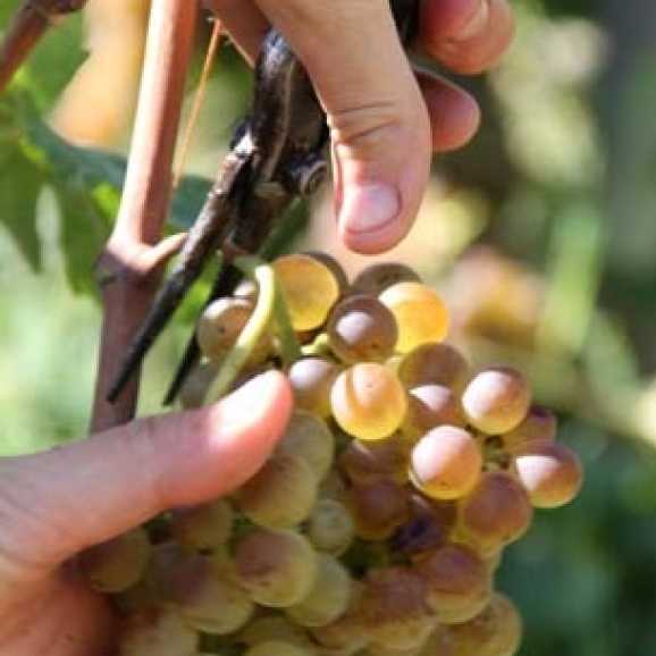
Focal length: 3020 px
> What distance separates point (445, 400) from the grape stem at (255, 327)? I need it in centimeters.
Approximately 4.1 centimeters.
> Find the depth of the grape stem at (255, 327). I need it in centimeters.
Approximately 50.6 centimeters.
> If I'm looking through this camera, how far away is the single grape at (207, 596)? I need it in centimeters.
Approximately 50.3 centimeters.
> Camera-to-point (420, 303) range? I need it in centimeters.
Approximately 54.1 centimeters.
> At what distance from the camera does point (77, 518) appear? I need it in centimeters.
Approximately 48.3 centimeters.
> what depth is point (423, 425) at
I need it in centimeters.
Approximately 52.6 centimeters.
